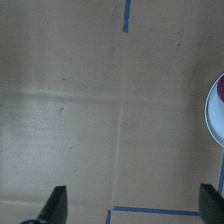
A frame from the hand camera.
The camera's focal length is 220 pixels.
- left or right of the jaws: the plate @ [212, 112]
Options: right | left
- right
- In the tool frame, where vertically is the plate @ [212, 112] compared with the gripper's line of pointing?
Options: down: 1.2 inches | up: 1.2 inches
- up: 1.2 inches
- how far ahead along the gripper direction is the plate @ [212, 112]
Options: 23.6 inches | 50.1 inches | 11.1 inches
- 11.1 inches
